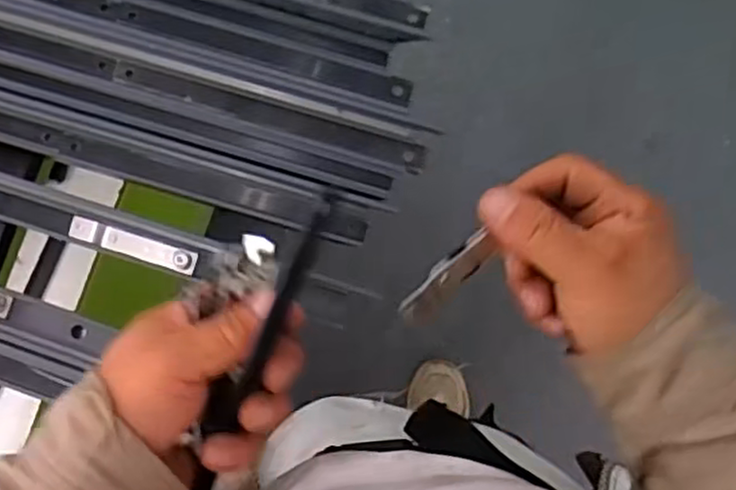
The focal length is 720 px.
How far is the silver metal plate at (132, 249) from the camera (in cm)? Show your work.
Edge pixels: (70, 226), (194, 266)
True size: about 8.7 cm
Size in pixels = sqrt((194 - 70)^2 + (266 - 226)^2) = 130 px
Depth = focal length * true size / size in pixels = 720 * 8.7 / 130 = 48.2 cm
